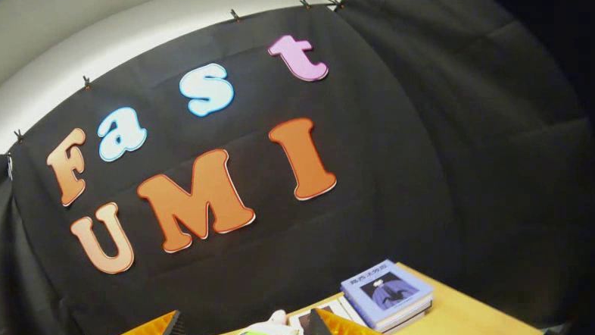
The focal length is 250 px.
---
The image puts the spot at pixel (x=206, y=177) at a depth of 81.8 centimetres.
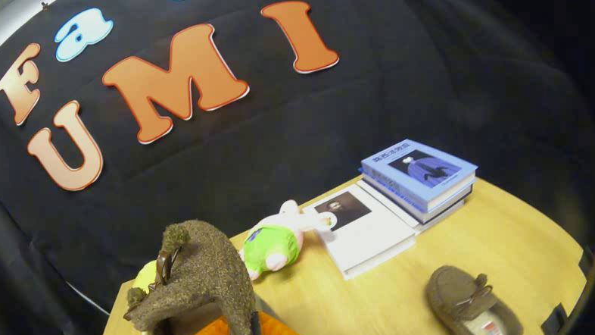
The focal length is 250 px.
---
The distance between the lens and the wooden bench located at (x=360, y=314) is 33.5 centimetres.
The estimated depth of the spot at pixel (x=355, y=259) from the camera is 42.1 centimetres.
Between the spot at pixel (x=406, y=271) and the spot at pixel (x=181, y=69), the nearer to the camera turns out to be the spot at pixel (x=406, y=271).
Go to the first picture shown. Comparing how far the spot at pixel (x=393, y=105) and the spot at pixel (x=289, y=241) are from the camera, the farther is the spot at pixel (x=393, y=105).
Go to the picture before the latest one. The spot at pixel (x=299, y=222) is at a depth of 83.8 centimetres.
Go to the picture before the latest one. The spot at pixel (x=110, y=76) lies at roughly 84.8 centimetres from the camera.
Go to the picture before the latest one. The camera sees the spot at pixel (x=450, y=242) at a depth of 89.7 centimetres.
